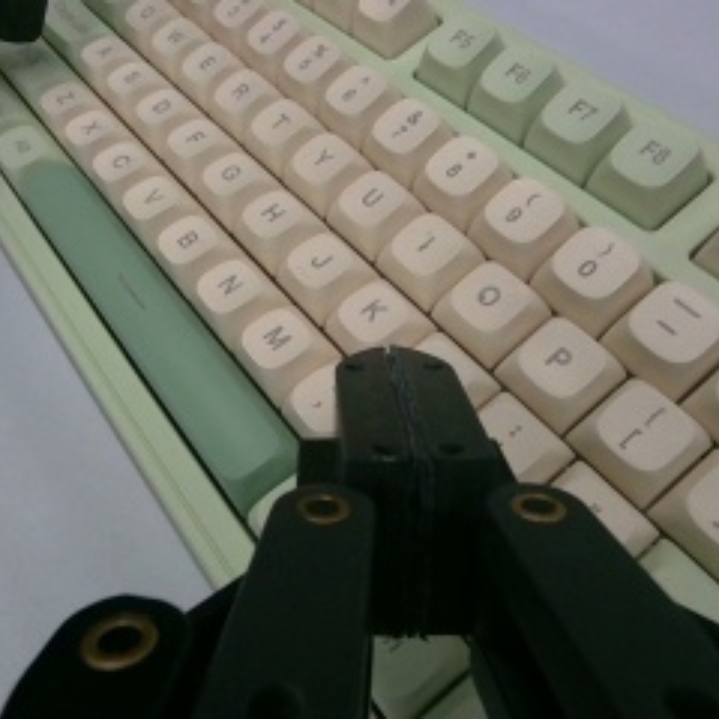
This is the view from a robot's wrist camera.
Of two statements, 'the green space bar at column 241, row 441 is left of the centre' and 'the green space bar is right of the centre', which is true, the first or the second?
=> the first
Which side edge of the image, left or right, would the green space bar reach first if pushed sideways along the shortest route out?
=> left
